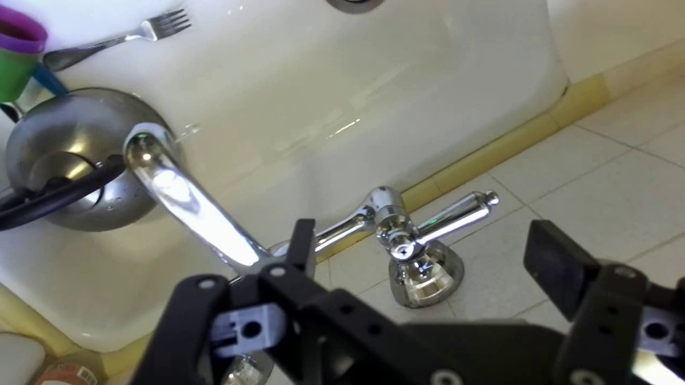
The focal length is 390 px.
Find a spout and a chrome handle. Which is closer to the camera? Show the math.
Spout: at (177, 191), depth ≈ 23.2 cm
Chrome handle: at (472, 207), depth ≈ 25.9 cm
Depths: 23.2 < 25.9
Answer: spout
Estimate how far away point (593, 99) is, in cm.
44.1
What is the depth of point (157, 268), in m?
0.619
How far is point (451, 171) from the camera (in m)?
0.473
